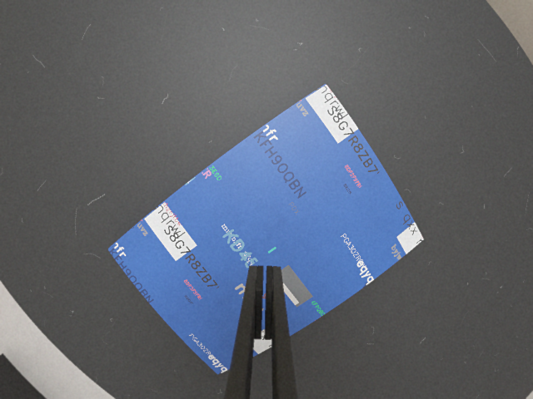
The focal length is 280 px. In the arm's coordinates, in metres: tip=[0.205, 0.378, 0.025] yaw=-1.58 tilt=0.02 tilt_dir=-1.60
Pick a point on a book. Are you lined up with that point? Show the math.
Book: at (271, 216)
Spot straight below the gripper: (263, 236)
Error right in the picture ~ 0.005 m
Error up in the picture ~ 0.014 m
Picture right, in the arm's axes = (cos(yaw), sin(yaw)) = (cos(-1.58), sin(-1.58)) = (-0.009, -1.000)
Picture up, in the arm's axes = (-sin(yaw), cos(yaw)) = (1.000, -0.009)
Move = error right * picture right + error up * picture up = 0.005 * (-0.009, -1.000) + 0.014 * (1.000, -0.009) = (0.014, -0.005) m
Target = tip + move = (0.205, 0.378) + (0.014, -0.005) = (0.219, 0.373) m
Length of the move = sqrt(0.014**2 + (-0.005)**2) = 0.015 m
Lined up (within 0.02 m)? 0.015 < 0.02, so yes
